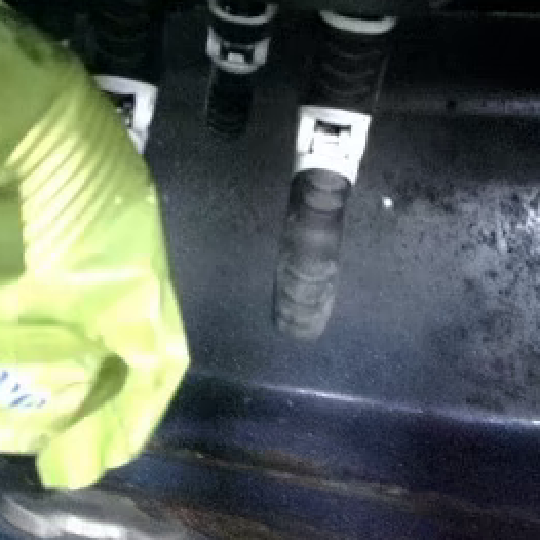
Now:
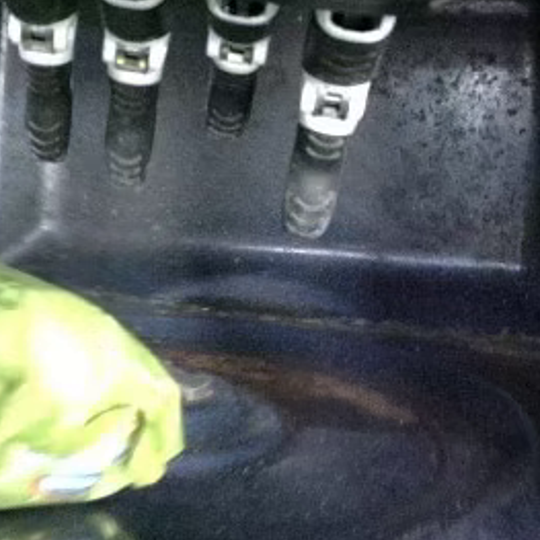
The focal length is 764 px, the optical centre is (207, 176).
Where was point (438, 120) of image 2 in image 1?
[511, 245]
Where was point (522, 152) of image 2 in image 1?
out of view
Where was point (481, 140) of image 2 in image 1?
out of view
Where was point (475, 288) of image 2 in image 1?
out of view
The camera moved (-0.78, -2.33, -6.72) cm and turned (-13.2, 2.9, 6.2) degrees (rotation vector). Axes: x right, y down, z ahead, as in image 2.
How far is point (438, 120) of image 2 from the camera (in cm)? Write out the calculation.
Same point in image 1: (511, 245)
Lens distortion: too large to triangulate
Depth ≈ 34.3 cm
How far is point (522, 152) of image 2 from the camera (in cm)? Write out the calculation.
Same point in image 1: out of view, so can't triangulate
Depth ≈ 33.2 cm
